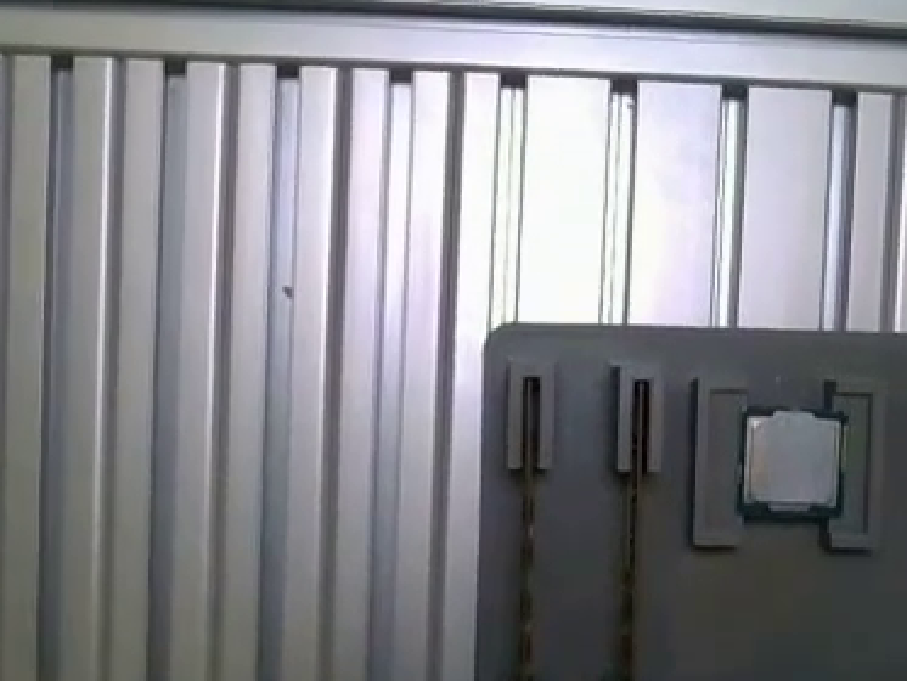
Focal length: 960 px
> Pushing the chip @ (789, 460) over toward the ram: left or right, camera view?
left
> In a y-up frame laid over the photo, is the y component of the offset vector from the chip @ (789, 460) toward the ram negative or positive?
negative
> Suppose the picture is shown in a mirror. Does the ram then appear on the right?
no
